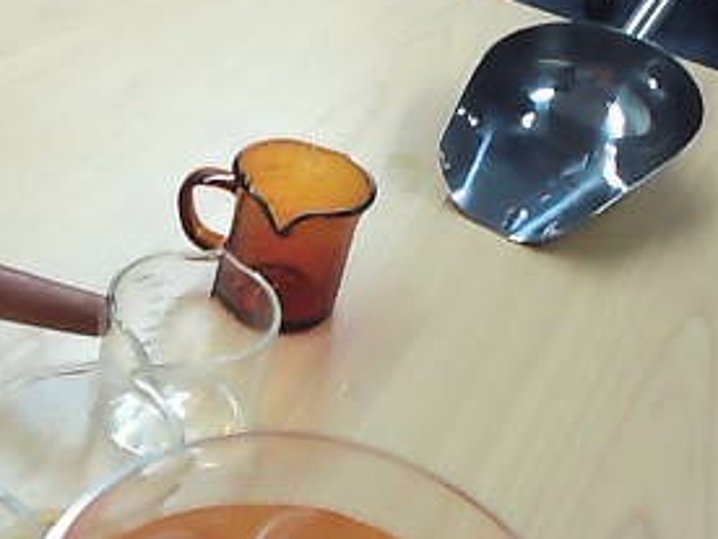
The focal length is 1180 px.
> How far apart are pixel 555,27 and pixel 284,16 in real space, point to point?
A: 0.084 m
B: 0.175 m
B
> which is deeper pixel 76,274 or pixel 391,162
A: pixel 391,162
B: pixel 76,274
A
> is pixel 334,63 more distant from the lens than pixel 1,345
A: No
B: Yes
B
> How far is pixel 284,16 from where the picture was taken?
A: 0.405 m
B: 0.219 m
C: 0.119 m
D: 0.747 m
D
